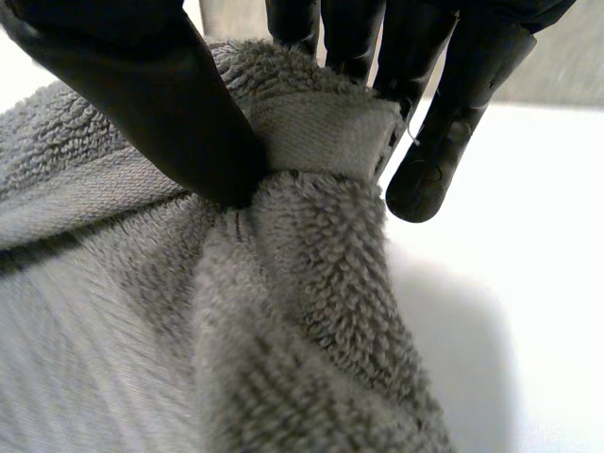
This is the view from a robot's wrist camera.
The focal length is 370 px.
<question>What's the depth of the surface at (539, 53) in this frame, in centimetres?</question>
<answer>52.0 cm</answer>
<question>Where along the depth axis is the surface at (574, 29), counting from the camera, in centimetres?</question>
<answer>49.1 cm</answer>
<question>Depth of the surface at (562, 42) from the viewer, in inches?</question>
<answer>19.8 in</answer>
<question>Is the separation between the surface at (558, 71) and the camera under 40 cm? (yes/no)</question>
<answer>no</answer>
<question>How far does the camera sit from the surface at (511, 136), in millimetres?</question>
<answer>417 mm</answer>
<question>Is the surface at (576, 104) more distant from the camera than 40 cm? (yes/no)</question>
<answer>yes</answer>
